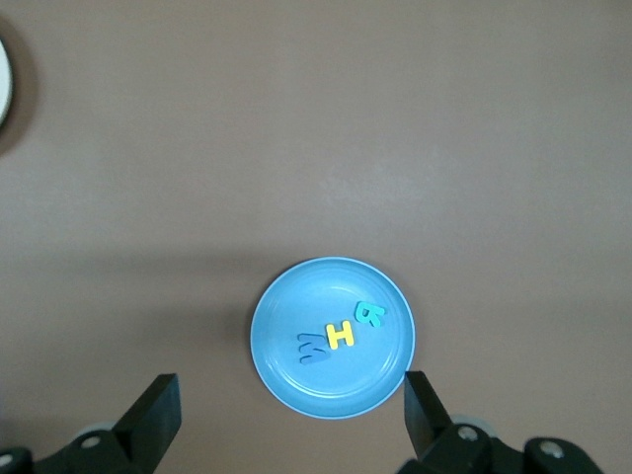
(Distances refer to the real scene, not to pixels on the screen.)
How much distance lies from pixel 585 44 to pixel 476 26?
0.459 feet

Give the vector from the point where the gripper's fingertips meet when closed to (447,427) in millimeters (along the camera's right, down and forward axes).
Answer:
(49, -4, -52)

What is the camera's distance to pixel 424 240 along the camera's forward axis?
0.481m

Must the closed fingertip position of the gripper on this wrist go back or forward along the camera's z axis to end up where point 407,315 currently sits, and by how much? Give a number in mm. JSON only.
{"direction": "forward", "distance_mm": 298}

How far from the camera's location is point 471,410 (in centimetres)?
49.1

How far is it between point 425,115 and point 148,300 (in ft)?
1.365

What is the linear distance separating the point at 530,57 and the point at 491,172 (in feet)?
0.499

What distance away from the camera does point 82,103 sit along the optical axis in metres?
0.464

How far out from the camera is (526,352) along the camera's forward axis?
0.490 m

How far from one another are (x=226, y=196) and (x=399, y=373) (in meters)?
0.304

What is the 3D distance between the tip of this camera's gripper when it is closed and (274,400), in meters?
0.355

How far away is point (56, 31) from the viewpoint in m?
0.460

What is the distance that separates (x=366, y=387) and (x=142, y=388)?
283 mm

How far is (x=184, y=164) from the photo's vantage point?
0.470m

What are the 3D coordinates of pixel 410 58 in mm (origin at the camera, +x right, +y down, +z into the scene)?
(115, -224, 472)

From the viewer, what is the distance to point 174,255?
1.555 feet

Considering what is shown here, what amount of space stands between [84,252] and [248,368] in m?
0.251

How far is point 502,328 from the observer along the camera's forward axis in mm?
488

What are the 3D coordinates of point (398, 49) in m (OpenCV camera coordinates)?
(0.100, -0.235, 0.472)

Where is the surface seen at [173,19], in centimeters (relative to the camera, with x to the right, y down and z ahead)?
(-17.7, -26.9, 46.3)

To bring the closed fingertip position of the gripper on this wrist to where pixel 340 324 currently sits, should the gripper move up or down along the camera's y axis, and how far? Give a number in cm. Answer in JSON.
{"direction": "down", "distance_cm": 4.7}

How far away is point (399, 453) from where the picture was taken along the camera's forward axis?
0.491m
